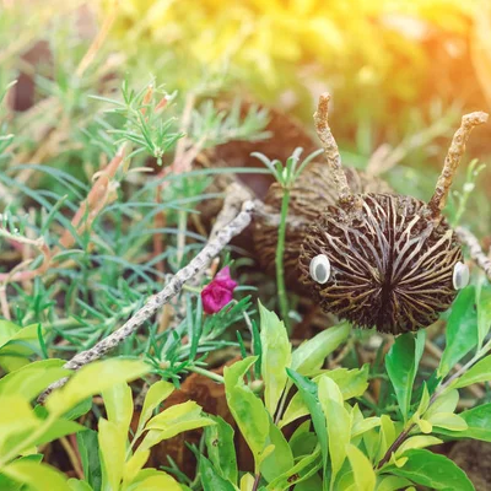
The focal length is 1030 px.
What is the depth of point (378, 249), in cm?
43.4
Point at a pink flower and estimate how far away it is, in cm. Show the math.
Location: (217, 292)
Opposite edges: (205, 313), (228, 268)
Span in the image = √((228 - 205)² + (313 - 268)²) = 51 px
Physical span ≈ 2.3 cm
Depth = focal length · physical span / span in the image = 1030 · 2.3 / 51 = 46.5 cm
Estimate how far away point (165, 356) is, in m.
0.45
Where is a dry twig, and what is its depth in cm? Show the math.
Location: (162, 295)
Opposite edges: (39, 400), (253, 209)
Span in the image = √((253 - 39)² + (400 - 209)²) = 287 px
Physical span ≈ 12.5 cm
Depth = focal length · physical span / span in the image = 1030 · 12.5 / 287 = 44.9 cm
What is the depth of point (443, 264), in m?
0.44
